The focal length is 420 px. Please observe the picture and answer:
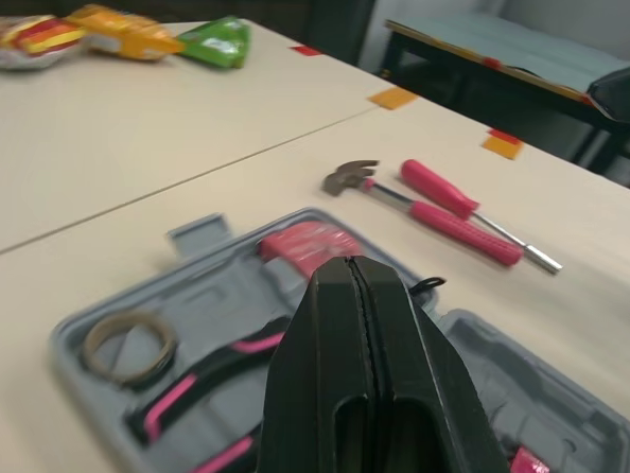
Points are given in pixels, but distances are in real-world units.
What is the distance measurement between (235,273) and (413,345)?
203 millimetres

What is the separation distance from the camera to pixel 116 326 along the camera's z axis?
0.668 ft

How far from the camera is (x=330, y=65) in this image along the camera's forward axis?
713 mm

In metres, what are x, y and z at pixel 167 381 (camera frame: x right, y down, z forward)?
(-0.067, 0.066, 0.190)

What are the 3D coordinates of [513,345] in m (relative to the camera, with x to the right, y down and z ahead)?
(0.120, 0.066, 0.252)

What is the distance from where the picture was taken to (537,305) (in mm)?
321

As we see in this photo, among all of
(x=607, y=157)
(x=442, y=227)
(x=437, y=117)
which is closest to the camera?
(x=442, y=227)

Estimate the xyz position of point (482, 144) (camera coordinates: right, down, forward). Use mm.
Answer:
(232, -127, 581)

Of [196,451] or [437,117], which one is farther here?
[437,117]

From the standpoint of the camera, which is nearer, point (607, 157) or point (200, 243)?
point (200, 243)

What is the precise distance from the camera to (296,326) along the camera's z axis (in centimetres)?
7.3

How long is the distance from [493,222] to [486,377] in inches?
8.28

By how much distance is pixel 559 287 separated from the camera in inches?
13.73

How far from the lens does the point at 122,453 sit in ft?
0.52

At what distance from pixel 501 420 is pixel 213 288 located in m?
0.17

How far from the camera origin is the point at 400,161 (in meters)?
0.47

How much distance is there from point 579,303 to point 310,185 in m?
0.25

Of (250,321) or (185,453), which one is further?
(250,321)

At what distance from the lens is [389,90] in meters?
0.68

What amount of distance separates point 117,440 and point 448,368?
15.1 centimetres

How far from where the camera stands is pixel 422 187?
1.369ft

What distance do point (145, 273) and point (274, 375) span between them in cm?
21.0

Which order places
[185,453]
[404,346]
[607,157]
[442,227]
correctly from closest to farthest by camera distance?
[404,346] → [185,453] → [442,227] → [607,157]
